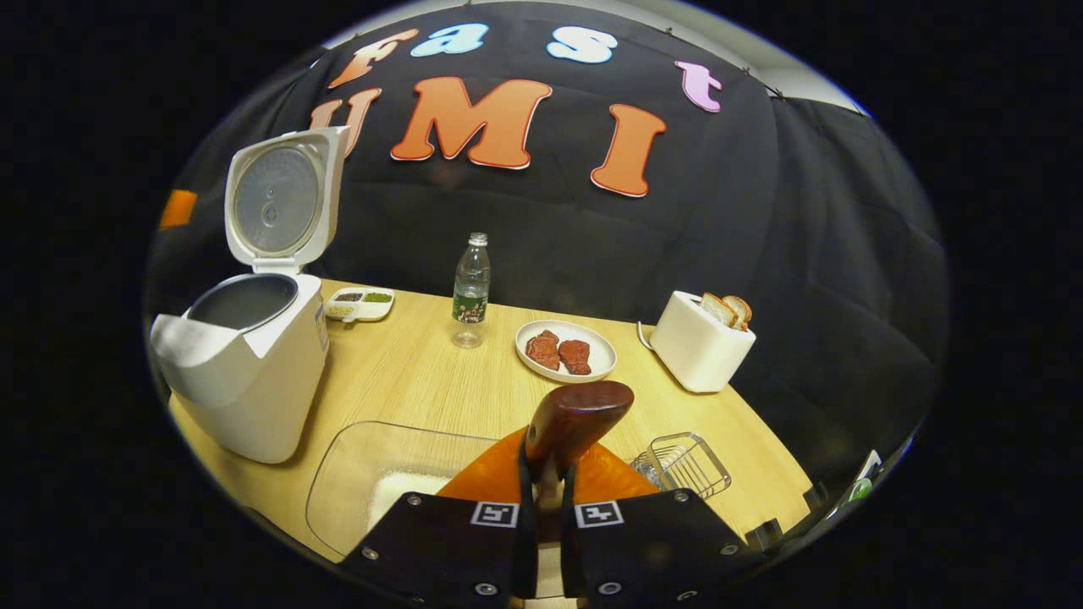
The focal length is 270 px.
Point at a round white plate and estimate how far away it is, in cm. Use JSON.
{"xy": [569, 331], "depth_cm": 57.7}
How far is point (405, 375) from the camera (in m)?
0.36
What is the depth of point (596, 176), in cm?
57.6
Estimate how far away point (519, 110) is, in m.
0.47
